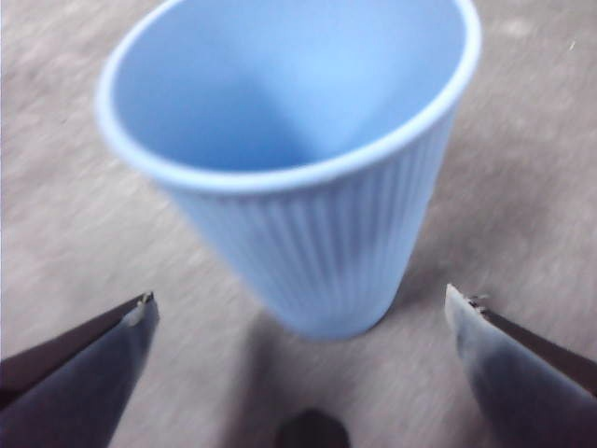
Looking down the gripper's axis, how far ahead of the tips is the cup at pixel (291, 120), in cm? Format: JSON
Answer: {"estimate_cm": 3.3}
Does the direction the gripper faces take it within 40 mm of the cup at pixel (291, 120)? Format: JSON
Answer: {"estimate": false}
